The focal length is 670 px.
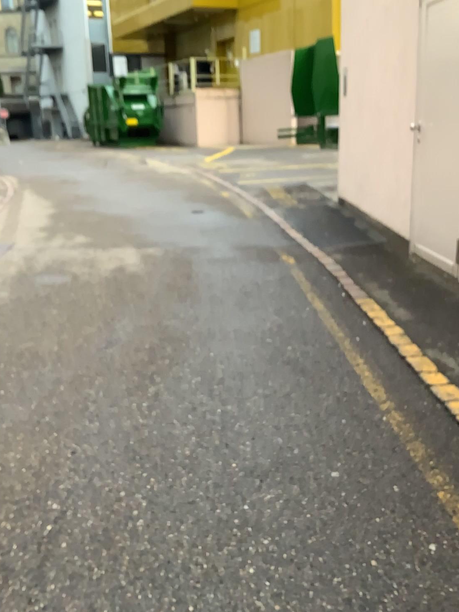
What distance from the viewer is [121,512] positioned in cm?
228

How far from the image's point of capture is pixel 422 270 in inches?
196

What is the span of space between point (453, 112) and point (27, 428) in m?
3.60

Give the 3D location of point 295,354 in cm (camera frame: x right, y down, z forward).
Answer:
(36, 26, 366)

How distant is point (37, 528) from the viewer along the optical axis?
2192 mm

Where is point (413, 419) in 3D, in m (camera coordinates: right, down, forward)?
(0.81, 0.50, 2.96)

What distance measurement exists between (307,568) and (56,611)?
74cm

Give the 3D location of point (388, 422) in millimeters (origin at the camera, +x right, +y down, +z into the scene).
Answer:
(695, 510, 2931)

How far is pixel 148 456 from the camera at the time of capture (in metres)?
2.63

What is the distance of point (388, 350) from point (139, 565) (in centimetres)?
213

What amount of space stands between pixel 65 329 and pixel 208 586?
2379 mm

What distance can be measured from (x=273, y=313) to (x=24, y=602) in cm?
268

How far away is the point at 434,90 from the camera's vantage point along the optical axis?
16.3 feet

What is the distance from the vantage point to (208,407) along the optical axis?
3044mm

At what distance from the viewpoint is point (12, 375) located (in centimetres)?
339

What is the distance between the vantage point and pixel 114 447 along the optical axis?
8.88 ft

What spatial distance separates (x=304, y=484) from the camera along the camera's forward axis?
2461mm

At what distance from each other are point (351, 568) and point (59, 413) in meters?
1.52
